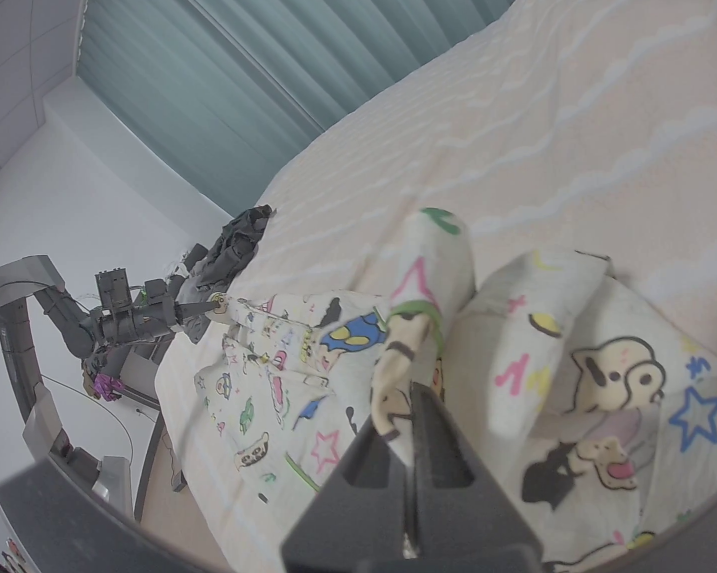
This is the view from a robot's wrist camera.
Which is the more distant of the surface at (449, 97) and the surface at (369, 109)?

The surface at (369, 109), it's more distant.

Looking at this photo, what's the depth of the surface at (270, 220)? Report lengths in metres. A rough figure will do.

0.84 m.

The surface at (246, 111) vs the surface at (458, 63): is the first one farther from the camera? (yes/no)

yes

